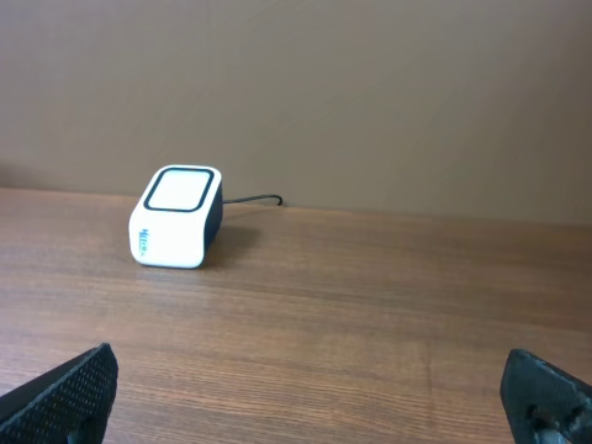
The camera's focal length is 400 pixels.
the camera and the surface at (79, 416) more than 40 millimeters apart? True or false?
true
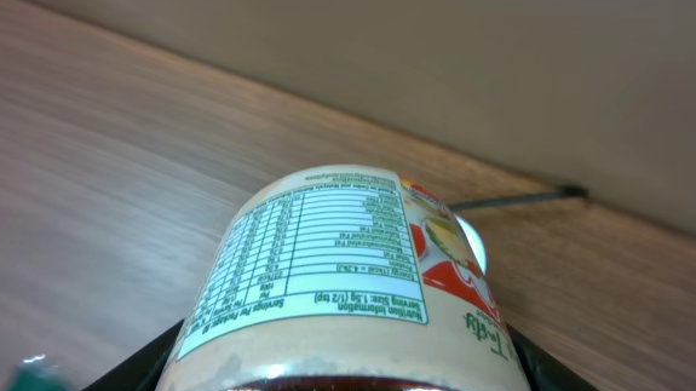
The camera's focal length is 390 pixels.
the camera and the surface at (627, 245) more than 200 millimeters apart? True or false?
true
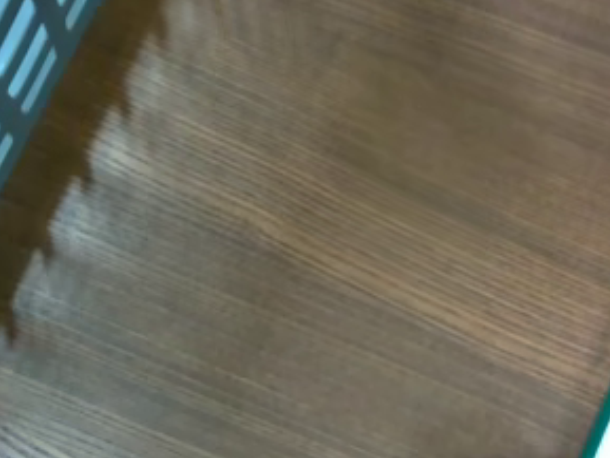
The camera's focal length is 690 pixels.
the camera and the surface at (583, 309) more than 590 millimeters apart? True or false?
false
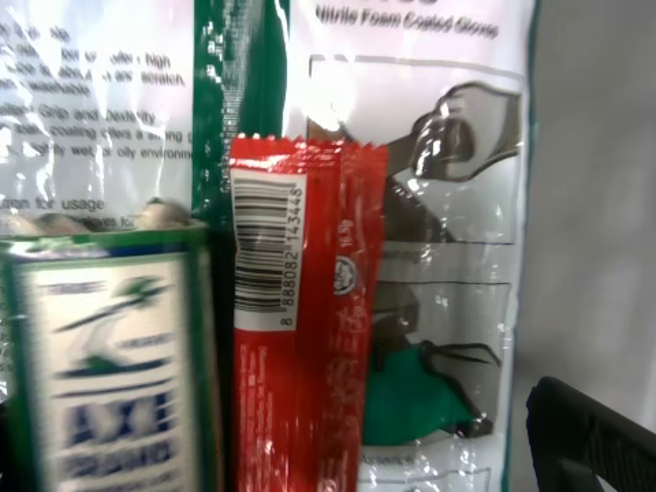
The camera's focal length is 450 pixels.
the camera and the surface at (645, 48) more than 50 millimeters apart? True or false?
true
